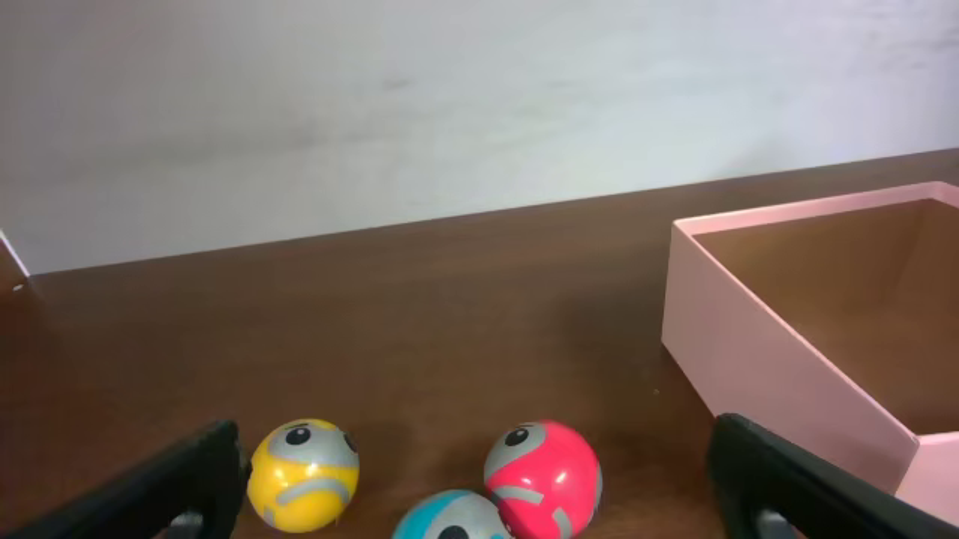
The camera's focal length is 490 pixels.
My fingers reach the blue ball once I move 0.011 meters left, 0.110 meters down and 0.067 meters forward.
